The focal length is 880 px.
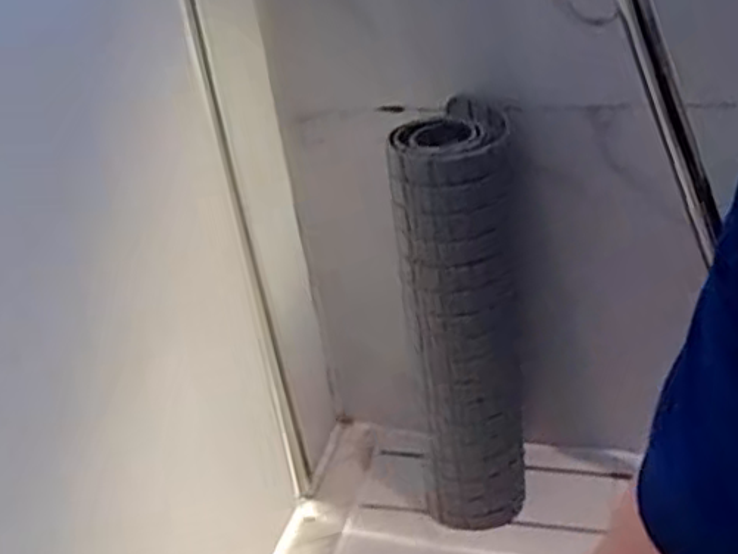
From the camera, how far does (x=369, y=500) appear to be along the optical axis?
844 mm

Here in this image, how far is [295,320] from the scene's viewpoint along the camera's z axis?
0.903m

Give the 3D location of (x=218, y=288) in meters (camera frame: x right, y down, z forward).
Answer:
(-0.143, 0.010, 0.848)

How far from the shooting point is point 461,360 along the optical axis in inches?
28.41

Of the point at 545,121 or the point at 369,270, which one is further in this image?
the point at 369,270

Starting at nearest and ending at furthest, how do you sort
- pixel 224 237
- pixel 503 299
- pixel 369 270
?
pixel 503 299, pixel 224 237, pixel 369 270

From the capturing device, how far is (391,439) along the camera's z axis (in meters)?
0.894

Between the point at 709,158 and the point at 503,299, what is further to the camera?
the point at 503,299

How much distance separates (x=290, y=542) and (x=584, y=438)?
0.970ft

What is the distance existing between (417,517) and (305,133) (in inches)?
14.56

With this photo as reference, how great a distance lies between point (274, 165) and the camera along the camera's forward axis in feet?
2.650

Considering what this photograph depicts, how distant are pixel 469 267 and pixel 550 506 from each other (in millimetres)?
298

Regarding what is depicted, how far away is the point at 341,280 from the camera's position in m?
0.897

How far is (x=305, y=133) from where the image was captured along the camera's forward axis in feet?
2.472

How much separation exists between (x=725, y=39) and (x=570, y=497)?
0.444 meters

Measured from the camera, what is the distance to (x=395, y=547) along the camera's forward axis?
2.620ft

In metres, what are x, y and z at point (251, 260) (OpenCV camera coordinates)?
(-0.112, -0.016, 0.843)

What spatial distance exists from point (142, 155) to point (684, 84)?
423 millimetres

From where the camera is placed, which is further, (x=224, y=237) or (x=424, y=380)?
(x=224, y=237)

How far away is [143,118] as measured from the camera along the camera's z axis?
67.5cm

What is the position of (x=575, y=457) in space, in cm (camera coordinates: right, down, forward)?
(20.3, 17.8, 85.1)

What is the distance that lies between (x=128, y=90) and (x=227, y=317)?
30.1cm

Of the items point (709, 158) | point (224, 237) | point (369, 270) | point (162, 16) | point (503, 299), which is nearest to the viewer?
point (162, 16)
